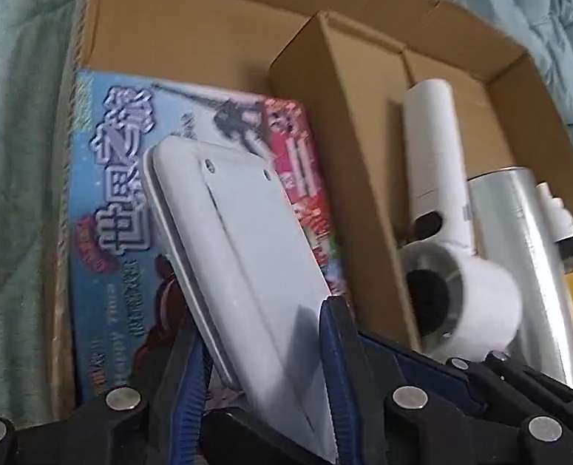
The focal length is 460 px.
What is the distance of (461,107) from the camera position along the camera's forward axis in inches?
17.71

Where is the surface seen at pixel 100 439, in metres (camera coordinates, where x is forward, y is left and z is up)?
(0.065, 0.030, -0.035)

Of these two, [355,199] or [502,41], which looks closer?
[355,199]

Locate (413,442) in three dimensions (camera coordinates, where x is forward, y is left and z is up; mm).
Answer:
(69, -22, -36)

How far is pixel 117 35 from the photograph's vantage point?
10.80 inches

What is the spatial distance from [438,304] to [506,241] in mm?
96

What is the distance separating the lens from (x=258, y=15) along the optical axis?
35.4cm

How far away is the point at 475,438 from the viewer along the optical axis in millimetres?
71

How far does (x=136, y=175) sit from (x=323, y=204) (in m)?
0.104

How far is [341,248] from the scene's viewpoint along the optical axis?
9.73 inches

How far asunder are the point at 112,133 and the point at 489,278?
0.202m

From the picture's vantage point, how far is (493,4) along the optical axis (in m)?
0.528

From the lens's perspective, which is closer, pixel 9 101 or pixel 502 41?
pixel 9 101

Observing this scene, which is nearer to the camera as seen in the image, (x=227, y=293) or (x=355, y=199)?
(x=227, y=293)

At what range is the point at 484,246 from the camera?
0.281 metres

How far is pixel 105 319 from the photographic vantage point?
0.174 meters

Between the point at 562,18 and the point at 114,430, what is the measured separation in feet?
2.494

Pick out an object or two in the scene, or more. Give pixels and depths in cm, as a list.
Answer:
- colourful picture book (119,213): 19.1 cm
- silver cylinder (527,269): 27.0 cm
